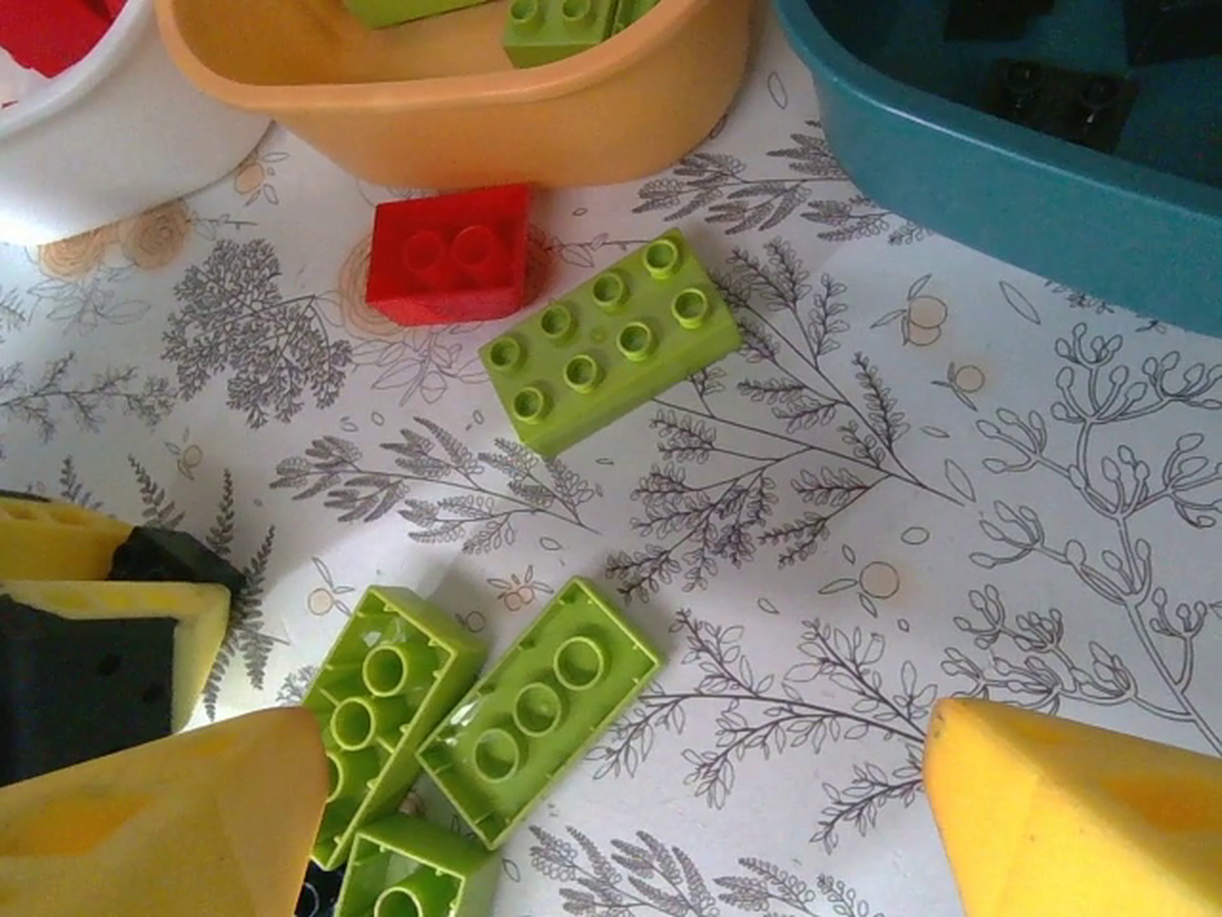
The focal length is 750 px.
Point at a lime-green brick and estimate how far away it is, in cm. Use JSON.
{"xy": [405, 660], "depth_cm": 19.0}
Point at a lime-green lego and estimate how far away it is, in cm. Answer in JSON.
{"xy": [579, 663], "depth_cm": 19.0}
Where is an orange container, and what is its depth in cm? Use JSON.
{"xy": [422, 104], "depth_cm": 16.8}
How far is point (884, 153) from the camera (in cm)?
15.8
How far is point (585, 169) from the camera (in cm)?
20.6
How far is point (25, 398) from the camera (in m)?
0.278
